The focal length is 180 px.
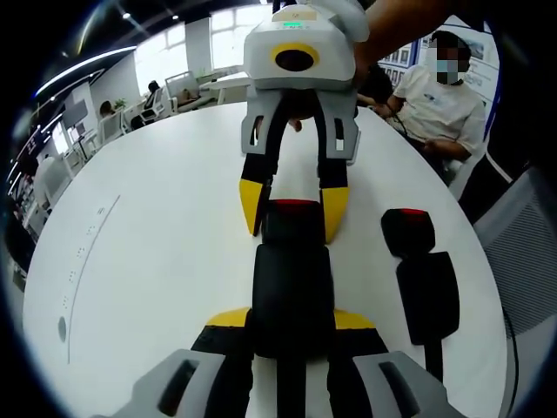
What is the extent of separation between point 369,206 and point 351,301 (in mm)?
111

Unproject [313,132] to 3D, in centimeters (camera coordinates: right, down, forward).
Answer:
(4.9, -17.0, 31.5)

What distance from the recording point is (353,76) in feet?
0.322

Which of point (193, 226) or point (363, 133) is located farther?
point (363, 133)

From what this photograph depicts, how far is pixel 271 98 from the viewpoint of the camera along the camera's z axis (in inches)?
5.16

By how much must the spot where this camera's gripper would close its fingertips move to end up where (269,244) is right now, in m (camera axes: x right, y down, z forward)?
(-0.016, -0.044, 0.008)

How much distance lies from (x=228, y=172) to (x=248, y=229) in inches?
4.19

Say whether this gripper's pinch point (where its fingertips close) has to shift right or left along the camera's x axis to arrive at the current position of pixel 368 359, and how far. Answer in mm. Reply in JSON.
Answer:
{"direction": "right", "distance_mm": 29}

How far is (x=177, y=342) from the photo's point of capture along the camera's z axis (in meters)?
0.098

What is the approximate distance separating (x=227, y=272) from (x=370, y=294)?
4.60 inches

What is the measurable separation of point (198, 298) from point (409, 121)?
3.462 feet

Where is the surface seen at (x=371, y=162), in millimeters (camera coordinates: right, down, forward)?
(129, -94, 253)

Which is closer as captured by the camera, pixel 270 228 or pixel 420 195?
pixel 270 228

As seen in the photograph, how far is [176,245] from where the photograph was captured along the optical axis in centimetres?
15.5

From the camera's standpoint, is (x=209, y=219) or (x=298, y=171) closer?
(x=209, y=219)

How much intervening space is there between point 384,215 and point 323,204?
0.238 feet

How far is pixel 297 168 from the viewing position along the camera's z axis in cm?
23.3

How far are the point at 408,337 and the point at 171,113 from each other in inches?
106.73

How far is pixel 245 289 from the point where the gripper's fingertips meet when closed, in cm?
4.0

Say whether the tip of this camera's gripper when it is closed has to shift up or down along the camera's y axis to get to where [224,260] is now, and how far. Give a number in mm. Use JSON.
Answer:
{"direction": "up", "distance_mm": 27}

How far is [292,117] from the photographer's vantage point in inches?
6.44

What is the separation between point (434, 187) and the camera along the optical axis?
22.5 centimetres

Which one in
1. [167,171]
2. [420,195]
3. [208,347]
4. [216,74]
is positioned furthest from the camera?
[216,74]

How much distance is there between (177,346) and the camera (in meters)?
0.096

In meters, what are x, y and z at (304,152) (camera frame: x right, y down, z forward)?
(0.025, -0.105, 0.261)

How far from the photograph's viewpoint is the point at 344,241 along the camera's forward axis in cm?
16.1

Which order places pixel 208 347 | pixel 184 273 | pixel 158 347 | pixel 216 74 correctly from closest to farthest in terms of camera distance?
pixel 208 347
pixel 158 347
pixel 184 273
pixel 216 74
